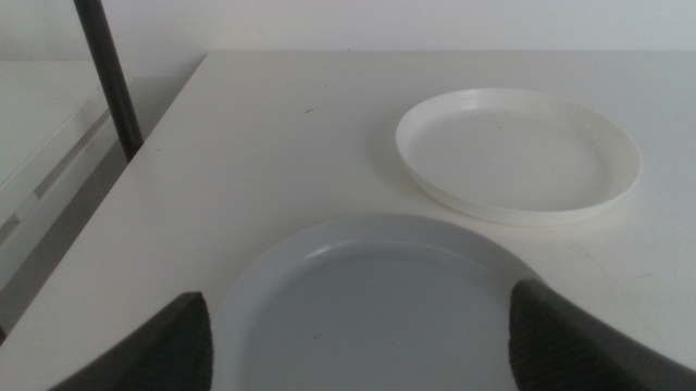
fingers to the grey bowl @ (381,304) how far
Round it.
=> My estimate: 7 inches.
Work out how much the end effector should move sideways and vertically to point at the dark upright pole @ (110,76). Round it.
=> 8 inches to the left and 1 inch up in the gripper's own frame.
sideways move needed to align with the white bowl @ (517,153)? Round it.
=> Approximately 6 inches to the right.
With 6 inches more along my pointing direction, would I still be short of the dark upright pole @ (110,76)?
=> Yes
